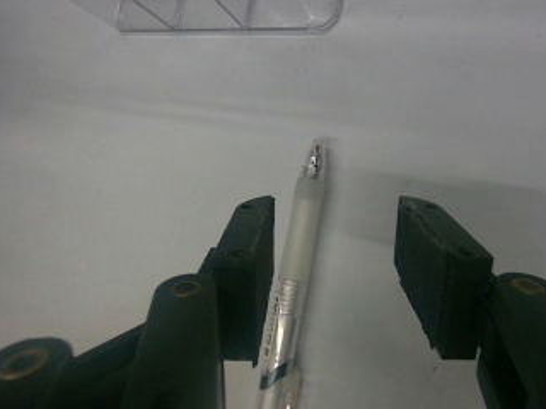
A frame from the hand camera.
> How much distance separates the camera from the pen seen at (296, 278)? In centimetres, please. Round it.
Maybe 14 centimetres.
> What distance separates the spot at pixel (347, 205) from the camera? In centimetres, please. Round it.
That's 14 centimetres.
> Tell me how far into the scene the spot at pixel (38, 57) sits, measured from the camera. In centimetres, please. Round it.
Approximately 24 centimetres.
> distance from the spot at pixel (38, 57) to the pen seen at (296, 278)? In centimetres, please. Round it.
About 21 centimetres.
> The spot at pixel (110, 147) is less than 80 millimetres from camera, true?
nope
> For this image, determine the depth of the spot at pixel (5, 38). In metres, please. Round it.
It's about 0.25 metres away.
